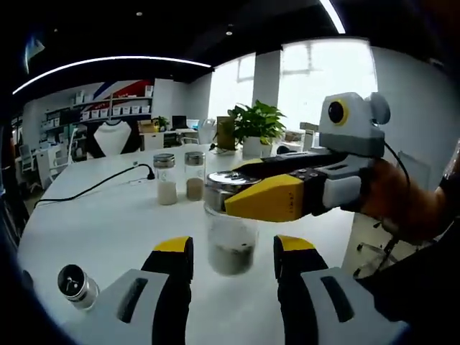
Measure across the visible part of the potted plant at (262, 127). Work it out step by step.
True size ≈ 31.7 cm
Opposite edges: (232, 134), (281, 123)
Size in pixels = √((281 − 232)² + (134 − 123)²) = 50 px
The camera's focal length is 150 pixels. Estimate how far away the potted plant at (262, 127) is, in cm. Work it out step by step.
Depth = focal length × true size / size in pixels = 150 × 31.7 / 50 = 95.1 cm
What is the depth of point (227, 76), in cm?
335.4
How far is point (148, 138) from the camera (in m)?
2.38
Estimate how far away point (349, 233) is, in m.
0.26
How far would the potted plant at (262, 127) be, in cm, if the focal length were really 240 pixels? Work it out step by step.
Depth = focal length × true size / size in pixels = 240 × 31.7 / 50 = 152.2 cm
